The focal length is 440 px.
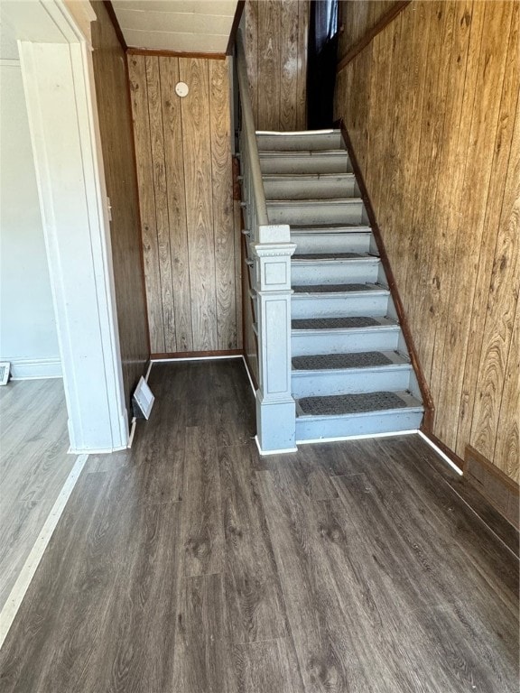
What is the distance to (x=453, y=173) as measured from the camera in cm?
217

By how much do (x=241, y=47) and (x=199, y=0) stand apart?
88 centimetres

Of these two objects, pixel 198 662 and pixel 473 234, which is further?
pixel 473 234

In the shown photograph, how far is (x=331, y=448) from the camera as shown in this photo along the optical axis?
2.48 meters

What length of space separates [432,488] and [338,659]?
3.35ft

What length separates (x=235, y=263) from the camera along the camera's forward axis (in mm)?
3938

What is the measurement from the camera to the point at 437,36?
2.26 meters

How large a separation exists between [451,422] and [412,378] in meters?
0.46

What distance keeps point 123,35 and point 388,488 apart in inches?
135

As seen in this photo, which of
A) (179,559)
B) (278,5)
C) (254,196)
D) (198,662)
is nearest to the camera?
(198,662)

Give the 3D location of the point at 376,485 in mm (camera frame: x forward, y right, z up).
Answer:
(2129, 568, -673)

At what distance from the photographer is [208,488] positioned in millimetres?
2131

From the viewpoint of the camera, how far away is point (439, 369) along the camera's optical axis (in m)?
2.40

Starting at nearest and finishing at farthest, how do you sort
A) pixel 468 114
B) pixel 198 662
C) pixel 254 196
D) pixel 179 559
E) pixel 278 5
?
pixel 198 662, pixel 179 559, pixel 468 114, pixel 254 196, pixel 278 5

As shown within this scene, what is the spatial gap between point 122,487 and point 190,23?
2.90 m

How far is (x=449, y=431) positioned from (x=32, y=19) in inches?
103

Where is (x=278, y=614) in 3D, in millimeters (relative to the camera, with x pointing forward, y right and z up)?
(1442, 61, -884)

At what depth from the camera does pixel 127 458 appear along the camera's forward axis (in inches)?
94.7

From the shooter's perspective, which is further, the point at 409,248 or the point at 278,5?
the point at 278,5

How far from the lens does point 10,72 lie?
3.11 meters

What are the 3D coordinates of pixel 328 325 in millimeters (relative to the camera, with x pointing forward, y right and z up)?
(2893, 450, 140)

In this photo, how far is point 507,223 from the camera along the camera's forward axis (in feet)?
5.90

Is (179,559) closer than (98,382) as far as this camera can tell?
Yes
